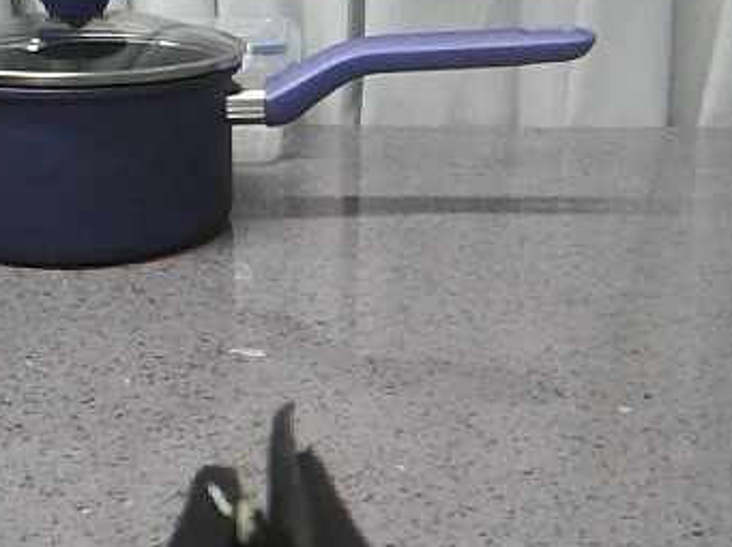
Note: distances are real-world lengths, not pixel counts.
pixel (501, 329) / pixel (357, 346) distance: 6.1 centimetres
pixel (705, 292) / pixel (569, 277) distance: 5.6 centimetres
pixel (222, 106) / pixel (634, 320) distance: 20.8 centimetres
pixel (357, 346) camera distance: 41.2 centimetres
